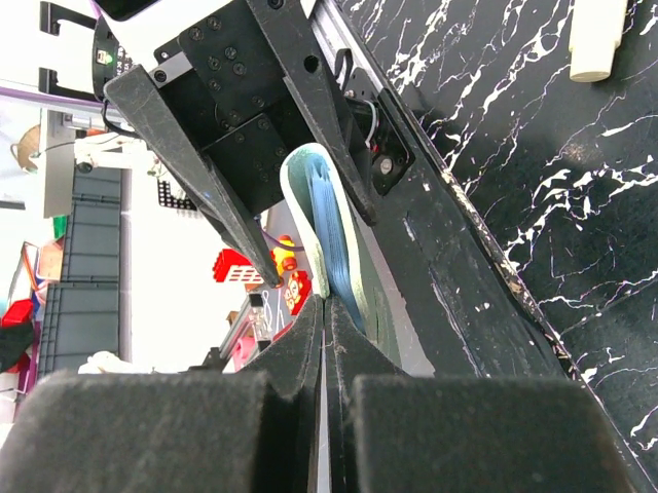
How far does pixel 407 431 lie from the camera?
3.0 centimetres

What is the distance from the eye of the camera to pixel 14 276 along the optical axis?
2.167m

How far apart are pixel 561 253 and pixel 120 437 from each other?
1.133ft

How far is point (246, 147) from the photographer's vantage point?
22.3 cm

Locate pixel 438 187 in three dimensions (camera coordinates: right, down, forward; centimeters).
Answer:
(11.8, -6.9, 43.7)

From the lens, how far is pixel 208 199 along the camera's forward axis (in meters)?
0.183

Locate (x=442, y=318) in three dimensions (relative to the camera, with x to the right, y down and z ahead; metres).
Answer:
(0.116, 0.070, 0.414)

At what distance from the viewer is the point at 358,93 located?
0.560 metres

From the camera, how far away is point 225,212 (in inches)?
7.12

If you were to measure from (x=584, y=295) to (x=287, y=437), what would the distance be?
0.315 meters

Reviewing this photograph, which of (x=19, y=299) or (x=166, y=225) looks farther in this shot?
(x=166, y=225)

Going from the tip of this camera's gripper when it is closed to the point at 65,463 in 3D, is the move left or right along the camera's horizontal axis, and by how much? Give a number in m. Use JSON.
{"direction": "left", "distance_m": 0.018}

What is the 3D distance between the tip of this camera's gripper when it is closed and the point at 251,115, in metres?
0.121

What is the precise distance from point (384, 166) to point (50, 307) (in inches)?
90.72

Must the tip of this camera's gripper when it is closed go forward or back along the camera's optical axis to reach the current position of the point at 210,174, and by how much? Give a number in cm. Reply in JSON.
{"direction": "forward", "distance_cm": 3.7}

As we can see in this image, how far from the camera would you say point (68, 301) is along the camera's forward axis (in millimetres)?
2202

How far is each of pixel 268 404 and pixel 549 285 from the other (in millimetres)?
336

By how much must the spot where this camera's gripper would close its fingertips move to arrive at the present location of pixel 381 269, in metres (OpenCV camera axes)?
(0.067, 0.004, 0.358)

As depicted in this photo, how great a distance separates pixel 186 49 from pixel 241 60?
0.086 ft

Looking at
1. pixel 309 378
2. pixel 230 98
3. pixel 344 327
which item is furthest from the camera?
pixel 230 98

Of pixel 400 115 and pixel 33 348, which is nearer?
pixel 400 115

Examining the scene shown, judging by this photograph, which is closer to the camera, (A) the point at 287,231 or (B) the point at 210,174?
(B) the point at 210,174

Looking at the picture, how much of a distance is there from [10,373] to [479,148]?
2.464m

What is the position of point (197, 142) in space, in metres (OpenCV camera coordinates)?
(-0.072, -0.059, 0.220)

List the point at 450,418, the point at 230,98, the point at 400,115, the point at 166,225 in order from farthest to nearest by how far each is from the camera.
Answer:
1. the point at 166,225
2. the point at 400,115
3. the point at 230,98
4. the point at 450,418

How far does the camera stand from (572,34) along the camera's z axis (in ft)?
0.946

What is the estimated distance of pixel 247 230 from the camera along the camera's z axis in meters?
0.180
